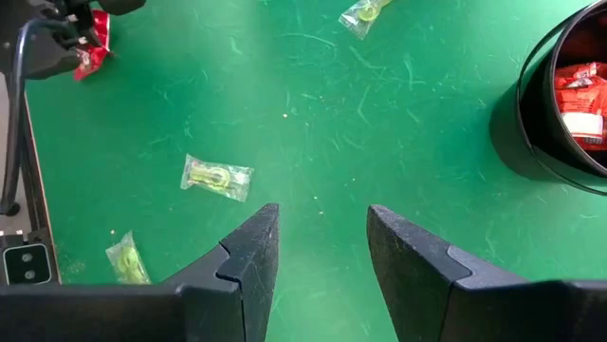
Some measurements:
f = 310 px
- How much farther forward along the approach axis is the black bucket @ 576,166 than the fingertips, in inches? No need to be exact. Answer in JSON.
- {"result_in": 4}
- How much farther forward along the approach axis is the red packet @ 93,53 than the fingertips, in inches? No need to be exact. Answer in JSON.
- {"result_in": 11}
- How much do I need to move up or down, in my own frame, to center the gripper on the red packet @ 93,53, in inches? No need to be exact. Answer in JSON. Positive means down.
- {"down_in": -2}
- Give the lateral move that would center the gripper on the black bucket. I need it in inches. No need to be exact. Answer in JSON. Positive means right.
- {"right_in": 7}
- The red packet @ 93,53 is on the left or the right of the end effector? Answer in JSON.
- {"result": "left"}
